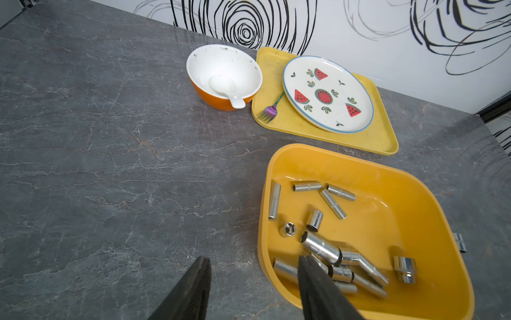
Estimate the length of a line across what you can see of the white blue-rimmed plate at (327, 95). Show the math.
True span ~ 20.3 cm
Edge pixels: (285, 66), (369, 124)
Span in the image = sqrt((369 - 285)**2 + (124 - 66)**2) = 102 px
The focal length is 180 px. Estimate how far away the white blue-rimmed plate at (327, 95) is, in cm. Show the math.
Depth = focal length * true span / span in the image = 180 * 20.3 / 102 = 35.8 cm
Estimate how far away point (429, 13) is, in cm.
37.6
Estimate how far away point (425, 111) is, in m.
0.476
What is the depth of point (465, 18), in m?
0.380
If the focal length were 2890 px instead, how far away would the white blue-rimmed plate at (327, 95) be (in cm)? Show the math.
Depth = focal length * true span / span in the image = 2890 * 20.3 / 102 = 575.2 cm
